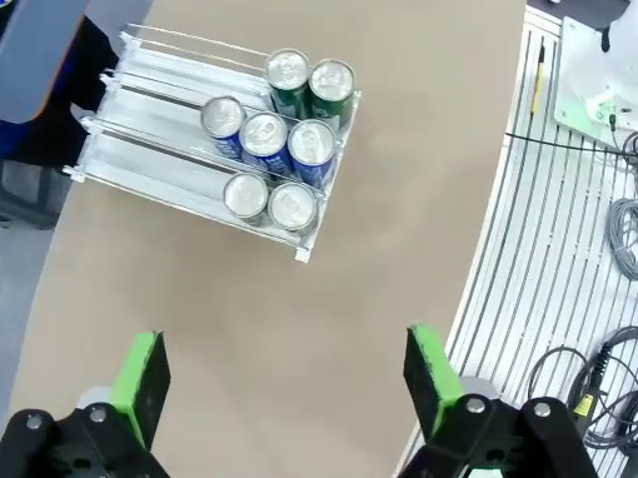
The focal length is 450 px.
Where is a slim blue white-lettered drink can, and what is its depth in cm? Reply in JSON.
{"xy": [312, 142], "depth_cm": 48.0}
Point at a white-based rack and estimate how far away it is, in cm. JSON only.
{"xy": [148, 148], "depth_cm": 64.4}
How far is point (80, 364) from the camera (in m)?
0.603
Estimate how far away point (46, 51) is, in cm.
37.3
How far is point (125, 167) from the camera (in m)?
0.641
